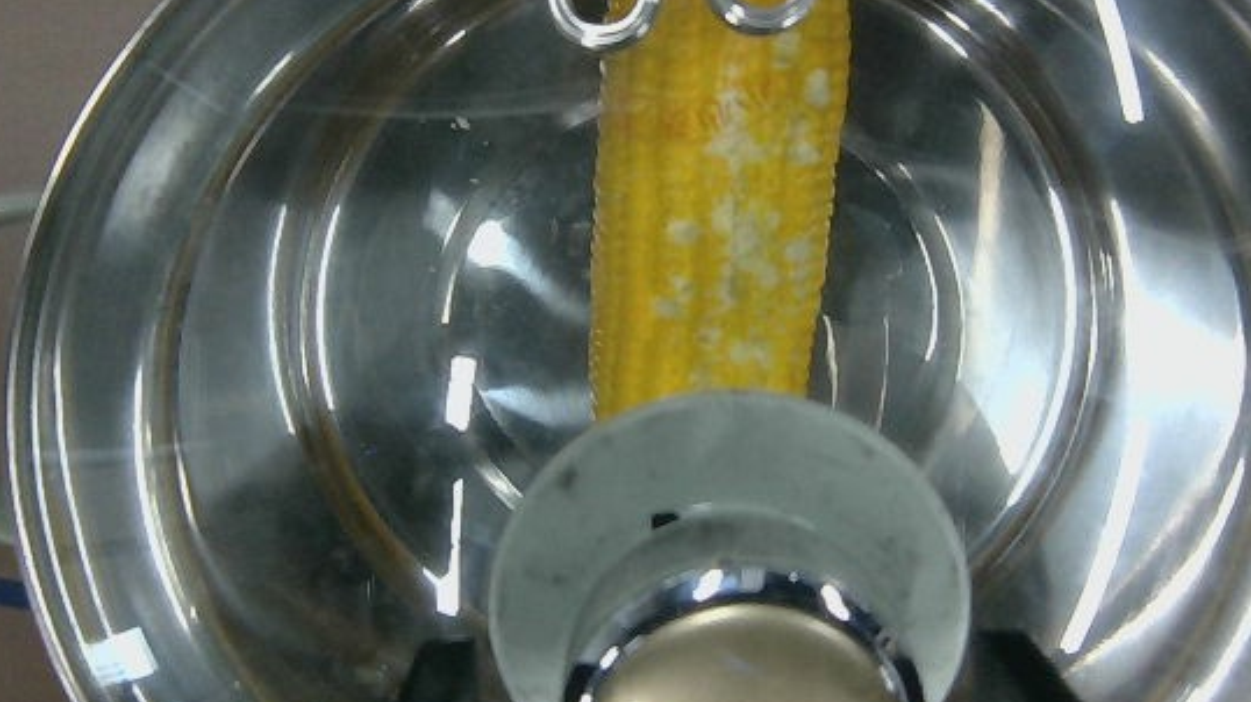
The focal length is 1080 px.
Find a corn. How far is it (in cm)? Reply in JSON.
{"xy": [717, 149], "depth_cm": 21.3}
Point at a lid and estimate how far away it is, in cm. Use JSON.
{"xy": [1017, 105], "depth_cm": 24.0}
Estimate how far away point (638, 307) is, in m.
0.23
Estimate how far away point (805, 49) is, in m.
0.21
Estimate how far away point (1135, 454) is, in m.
0.25
